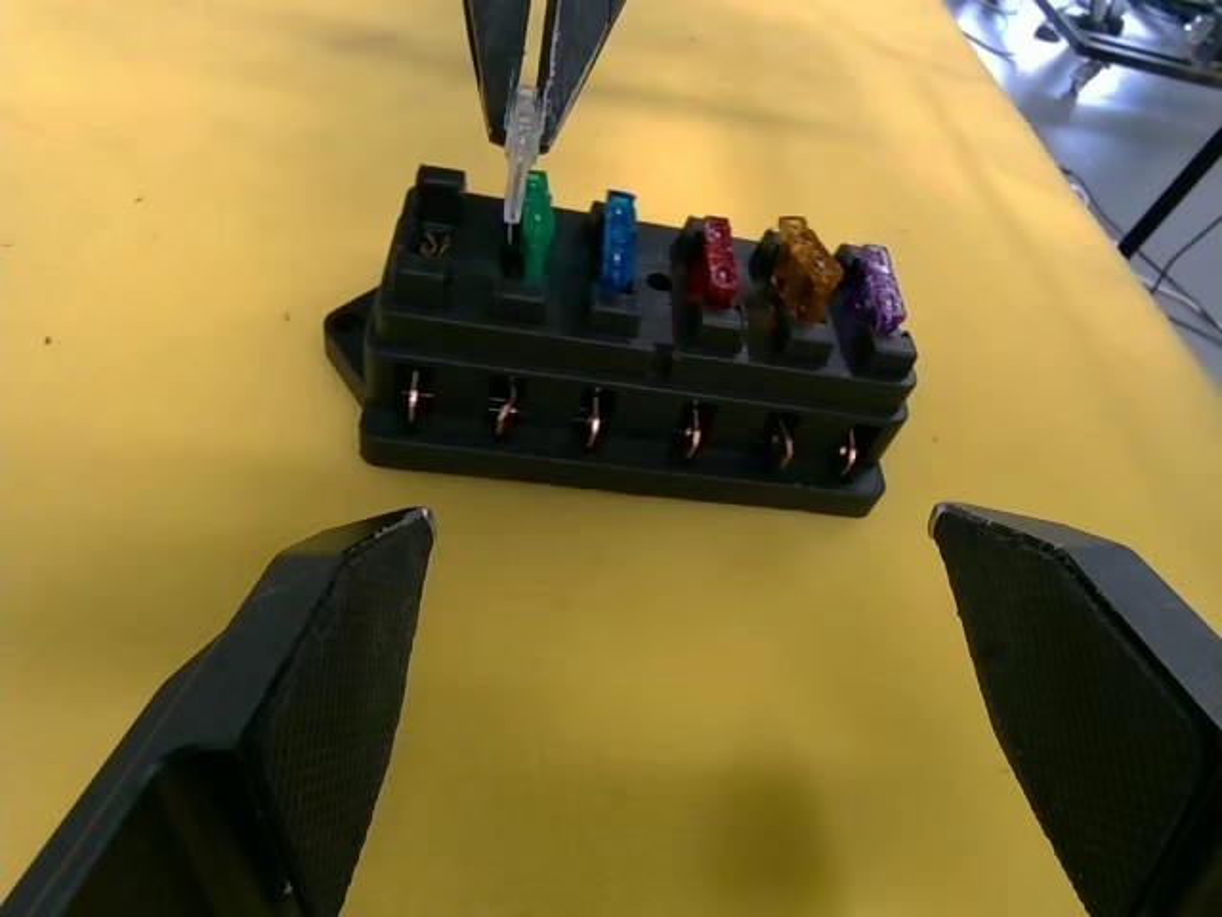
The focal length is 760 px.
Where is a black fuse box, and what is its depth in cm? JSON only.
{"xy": [489, 373], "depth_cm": 12.1}
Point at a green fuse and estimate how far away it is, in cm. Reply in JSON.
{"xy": [537, 211], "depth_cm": 12.1}
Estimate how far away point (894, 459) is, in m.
0.15
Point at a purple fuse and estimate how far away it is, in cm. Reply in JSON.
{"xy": [875, 297], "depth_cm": 12.9}
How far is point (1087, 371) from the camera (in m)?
0.18
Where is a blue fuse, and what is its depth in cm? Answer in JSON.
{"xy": [617, 268], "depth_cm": 12.0}
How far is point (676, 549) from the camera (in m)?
0.13
